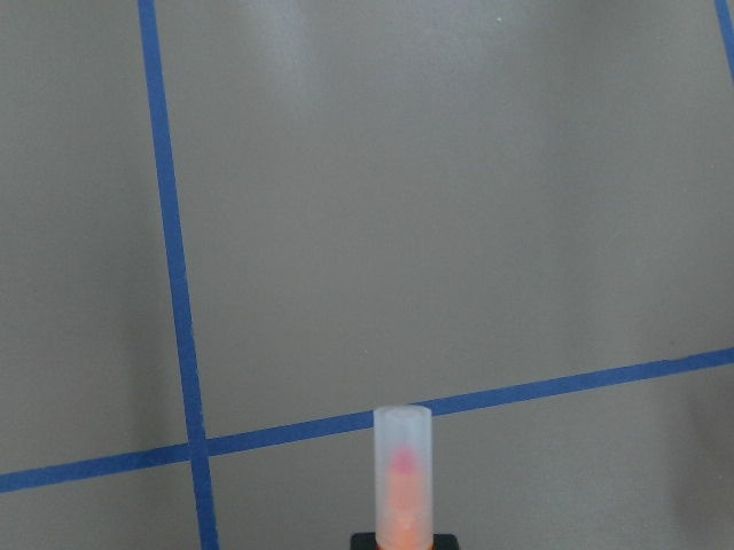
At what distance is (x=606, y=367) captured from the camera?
344 millimetres

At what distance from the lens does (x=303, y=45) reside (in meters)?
0.34

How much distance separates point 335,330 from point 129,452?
137 millimetres

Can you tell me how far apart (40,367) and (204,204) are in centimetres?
13.2

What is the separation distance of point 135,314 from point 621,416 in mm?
308

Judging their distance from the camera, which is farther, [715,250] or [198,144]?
[715,250]

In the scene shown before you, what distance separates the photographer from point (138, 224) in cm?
31.8

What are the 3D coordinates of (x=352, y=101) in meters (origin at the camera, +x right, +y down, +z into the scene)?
(-0.009, -0.113, 0.342)

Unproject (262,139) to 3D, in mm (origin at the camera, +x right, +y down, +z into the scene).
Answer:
(-66, -86, 333)

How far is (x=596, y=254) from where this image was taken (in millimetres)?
351

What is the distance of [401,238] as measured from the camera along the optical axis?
1.104ft

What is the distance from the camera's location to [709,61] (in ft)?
1.23

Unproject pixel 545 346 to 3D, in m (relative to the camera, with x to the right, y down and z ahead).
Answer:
(0.114, 0.044, 0.340)

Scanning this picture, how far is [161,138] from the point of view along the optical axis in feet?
1.07

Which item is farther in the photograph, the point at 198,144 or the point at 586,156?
the point at 586,156

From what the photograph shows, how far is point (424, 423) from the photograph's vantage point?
0.14 meters

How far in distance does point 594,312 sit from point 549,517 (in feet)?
0.43

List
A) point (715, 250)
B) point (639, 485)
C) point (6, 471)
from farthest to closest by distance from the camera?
point (715, 250), point (639, 485), point (6, 471)

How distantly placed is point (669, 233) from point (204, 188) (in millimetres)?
306

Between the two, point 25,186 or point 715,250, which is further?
point 715,250

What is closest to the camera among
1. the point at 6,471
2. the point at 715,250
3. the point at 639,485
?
the point at 6,471

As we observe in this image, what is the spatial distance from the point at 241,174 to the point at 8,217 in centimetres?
13.6

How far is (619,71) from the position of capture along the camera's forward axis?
36.7 cm
